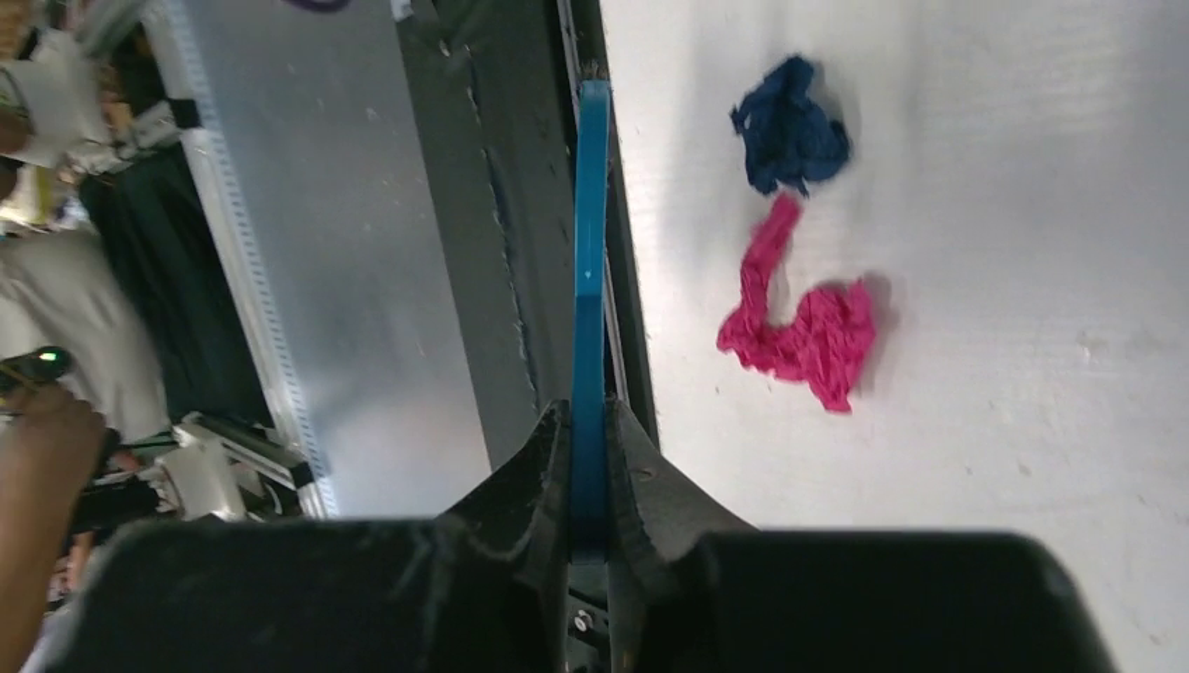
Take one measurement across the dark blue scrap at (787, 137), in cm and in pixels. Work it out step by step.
Actual size ~ 4.1 cm
Opposite edges: (761, 84), (810, 181)
Apparent size = sqrt((810 - 761)**2 + (181 - 84)**2) = 109 px
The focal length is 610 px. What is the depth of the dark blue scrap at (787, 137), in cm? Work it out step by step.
Depth = focal length * actual size / apparent size = 610 * 4.1 / 109 = 22.9 cm
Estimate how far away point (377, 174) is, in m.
0.445
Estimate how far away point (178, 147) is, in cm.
78.4
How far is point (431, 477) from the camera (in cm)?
54.4
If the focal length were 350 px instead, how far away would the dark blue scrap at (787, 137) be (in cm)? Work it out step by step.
Depth = focal length * actual size / apparent size = 350 * 4.1 / 109 = 13.2 cm
